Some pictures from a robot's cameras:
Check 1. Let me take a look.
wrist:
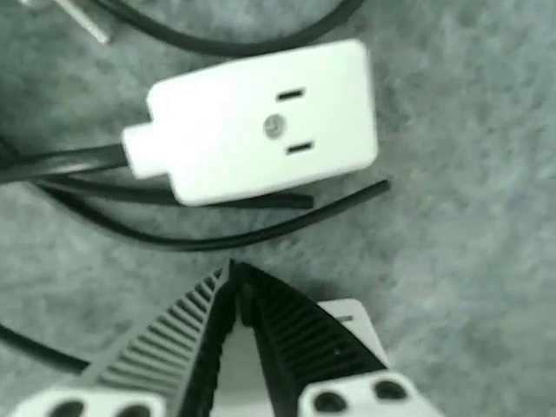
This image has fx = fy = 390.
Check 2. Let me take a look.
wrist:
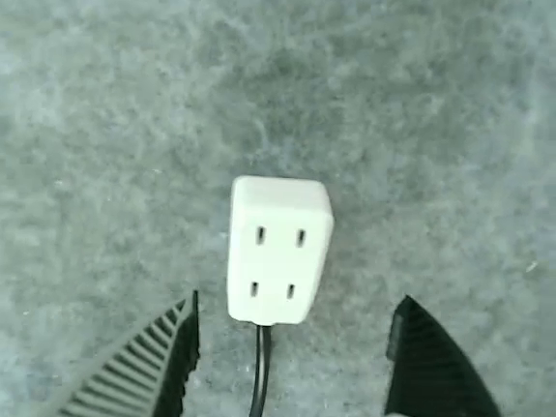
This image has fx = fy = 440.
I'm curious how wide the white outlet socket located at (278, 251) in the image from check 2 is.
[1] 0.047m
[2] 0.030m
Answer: [2]
